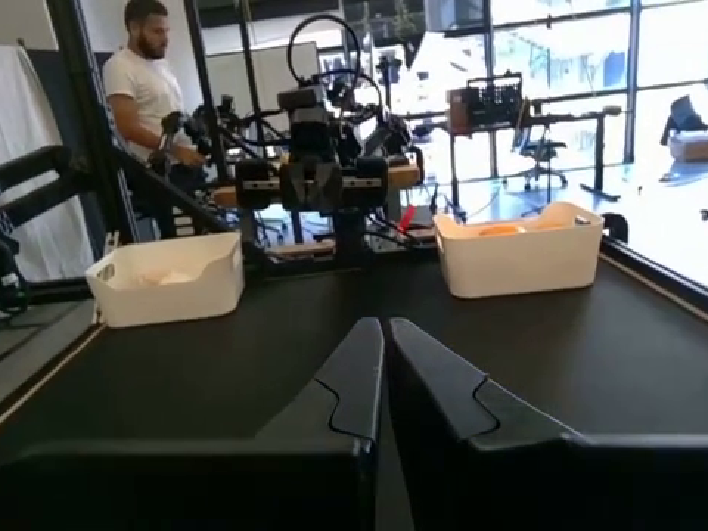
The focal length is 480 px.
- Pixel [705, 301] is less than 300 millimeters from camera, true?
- Nope.
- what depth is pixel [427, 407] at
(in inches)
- 2.9 inches.
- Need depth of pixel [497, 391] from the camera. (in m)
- 0.071 meters.
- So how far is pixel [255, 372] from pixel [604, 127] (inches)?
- 158.9 inches.
